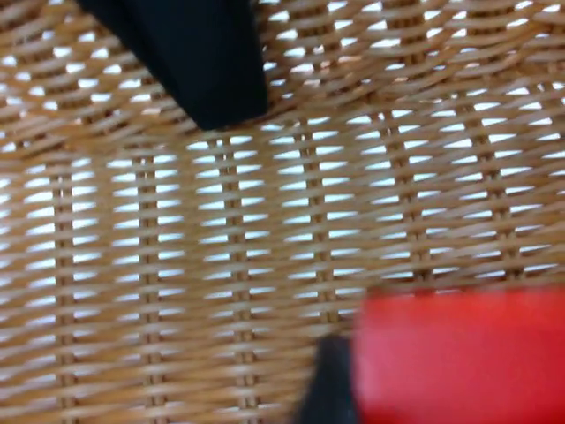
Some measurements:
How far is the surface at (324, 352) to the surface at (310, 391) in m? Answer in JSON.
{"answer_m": 0.018}
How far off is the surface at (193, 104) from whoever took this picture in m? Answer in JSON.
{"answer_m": 0.141}
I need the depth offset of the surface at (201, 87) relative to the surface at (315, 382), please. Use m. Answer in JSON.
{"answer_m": 0.050}
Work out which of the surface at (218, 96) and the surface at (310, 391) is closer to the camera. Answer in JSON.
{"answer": "surface at (310, 391)"}
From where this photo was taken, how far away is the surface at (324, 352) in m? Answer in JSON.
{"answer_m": 0.103}
